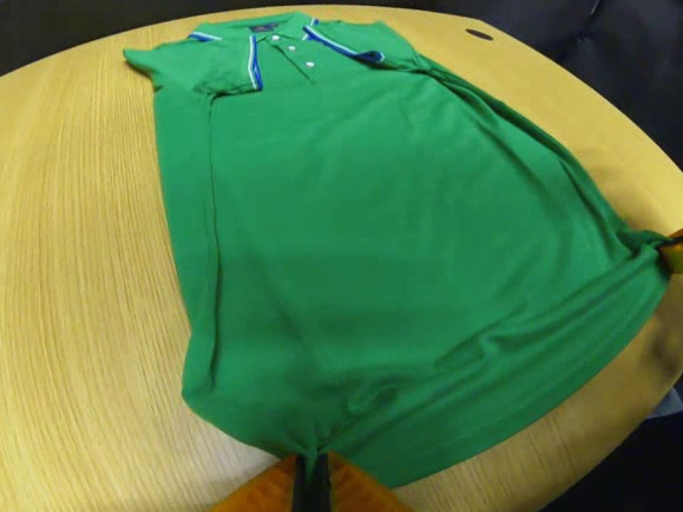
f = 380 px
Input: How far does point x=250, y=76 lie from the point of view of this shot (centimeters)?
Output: The camera is 29.8 cm from point x=250, y=76.
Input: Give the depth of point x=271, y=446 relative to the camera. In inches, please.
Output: Maybe 5.4 in.
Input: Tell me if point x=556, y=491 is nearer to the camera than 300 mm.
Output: yes
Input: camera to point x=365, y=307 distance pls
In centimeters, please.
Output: 18.0 cm from the camera.
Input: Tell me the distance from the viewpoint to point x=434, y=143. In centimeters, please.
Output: Somewhere near 26.9 cm.
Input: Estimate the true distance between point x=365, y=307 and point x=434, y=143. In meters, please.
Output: Around 0.166 m, point to point.
